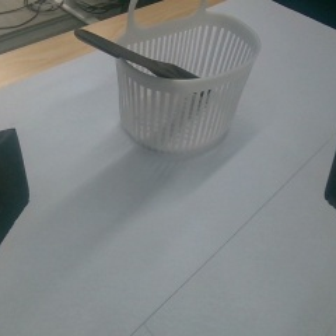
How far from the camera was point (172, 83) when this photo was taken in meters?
0.231

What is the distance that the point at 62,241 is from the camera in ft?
0.782

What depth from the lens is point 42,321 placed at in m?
0.201

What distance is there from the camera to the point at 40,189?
0.265 meters

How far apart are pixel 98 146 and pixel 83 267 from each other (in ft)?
0.410

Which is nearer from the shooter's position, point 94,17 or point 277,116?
point 277,116

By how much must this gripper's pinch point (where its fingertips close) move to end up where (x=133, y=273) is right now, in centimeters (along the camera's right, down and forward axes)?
(-2.7, 8.5, 12.1)

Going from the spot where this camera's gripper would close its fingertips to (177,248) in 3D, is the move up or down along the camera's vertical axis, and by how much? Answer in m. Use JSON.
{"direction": "down", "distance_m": 0.070}

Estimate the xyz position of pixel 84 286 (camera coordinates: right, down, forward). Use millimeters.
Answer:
(-61, 86, 219)

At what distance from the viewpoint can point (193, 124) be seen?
27.2 centimetres

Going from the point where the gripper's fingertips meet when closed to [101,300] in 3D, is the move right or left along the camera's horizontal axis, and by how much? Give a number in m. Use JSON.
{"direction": "left", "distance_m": 0.048}

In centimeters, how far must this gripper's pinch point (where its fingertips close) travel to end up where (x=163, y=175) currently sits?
18.4

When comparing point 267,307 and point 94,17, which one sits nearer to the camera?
point 267,307

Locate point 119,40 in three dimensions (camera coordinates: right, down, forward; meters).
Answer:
(-0.043, -0.112, 0.264)

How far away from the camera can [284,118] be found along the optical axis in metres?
0.364

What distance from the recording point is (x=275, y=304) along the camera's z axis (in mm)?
226

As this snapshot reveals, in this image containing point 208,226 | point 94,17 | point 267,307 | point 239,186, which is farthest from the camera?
point 94,17

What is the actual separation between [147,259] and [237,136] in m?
0.171

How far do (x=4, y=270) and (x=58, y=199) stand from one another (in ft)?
0.227

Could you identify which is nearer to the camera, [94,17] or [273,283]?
[273,283]

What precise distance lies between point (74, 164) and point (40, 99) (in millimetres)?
106

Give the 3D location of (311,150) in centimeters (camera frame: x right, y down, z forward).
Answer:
(15.5, -1.9, 33.3)

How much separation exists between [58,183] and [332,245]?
9.65 inches

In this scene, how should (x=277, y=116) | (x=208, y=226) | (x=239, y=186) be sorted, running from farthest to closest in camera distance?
(x=277, y=116), (x=239, y=186), (x=208, y=226)

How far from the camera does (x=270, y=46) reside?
46.5 centimetres

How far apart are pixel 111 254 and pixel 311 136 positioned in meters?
0.255

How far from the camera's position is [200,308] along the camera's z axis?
0.218 meters
